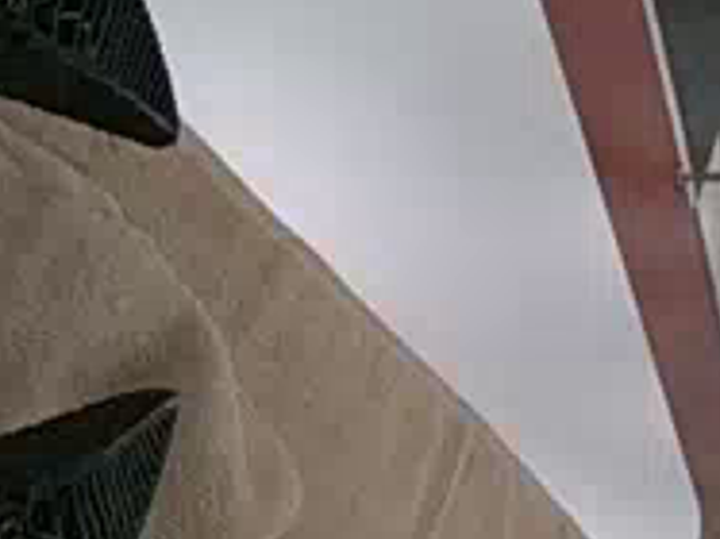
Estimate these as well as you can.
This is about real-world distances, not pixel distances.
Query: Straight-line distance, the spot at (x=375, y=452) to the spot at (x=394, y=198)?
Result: 12.6 centimetres
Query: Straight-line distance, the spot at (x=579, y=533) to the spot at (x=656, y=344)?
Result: 301.3 centimetres
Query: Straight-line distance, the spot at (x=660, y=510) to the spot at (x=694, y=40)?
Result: 342.7 centimetres
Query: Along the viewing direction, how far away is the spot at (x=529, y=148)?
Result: 53.6 centimetres
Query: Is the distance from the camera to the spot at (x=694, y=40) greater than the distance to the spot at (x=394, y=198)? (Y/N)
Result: Y
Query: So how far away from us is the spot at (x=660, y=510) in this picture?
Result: 81.7 centimetres
